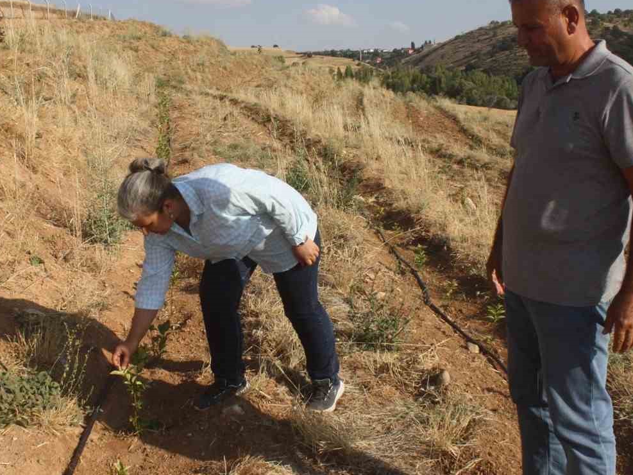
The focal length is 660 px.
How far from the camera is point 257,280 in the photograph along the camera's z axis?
5.07 metres

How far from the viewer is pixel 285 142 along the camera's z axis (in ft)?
37.2

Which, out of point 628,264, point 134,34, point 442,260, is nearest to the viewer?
point 628,264

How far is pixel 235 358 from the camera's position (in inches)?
136

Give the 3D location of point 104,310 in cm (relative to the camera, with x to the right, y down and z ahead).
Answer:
(-148, 51, 449)

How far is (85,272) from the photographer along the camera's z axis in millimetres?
4882

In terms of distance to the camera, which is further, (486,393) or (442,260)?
(442,260)

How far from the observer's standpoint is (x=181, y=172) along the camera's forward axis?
26.4 ft

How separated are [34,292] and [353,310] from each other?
7.14ft

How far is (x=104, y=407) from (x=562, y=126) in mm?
2728

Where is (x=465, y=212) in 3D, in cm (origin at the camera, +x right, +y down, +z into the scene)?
(167, -29, 760)

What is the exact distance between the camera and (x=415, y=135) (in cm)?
1426

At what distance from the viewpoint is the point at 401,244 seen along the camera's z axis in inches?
267

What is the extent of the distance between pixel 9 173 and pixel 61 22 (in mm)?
19520

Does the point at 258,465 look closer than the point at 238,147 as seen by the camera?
Yes

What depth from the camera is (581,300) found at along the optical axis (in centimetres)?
215

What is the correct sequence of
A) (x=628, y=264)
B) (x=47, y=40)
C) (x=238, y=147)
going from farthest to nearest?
(x=47, y=40) > (x=238, y=147) > (x=628, y=264)

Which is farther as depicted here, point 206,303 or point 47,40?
point 47,40

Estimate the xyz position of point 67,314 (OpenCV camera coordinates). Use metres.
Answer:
(-1.59, 0.49, 4.09)

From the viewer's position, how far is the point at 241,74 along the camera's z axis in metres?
24.2

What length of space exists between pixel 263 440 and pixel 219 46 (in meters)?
26.2

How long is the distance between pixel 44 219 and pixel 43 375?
2.41m

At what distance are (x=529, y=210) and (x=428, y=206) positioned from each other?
514 centimetres
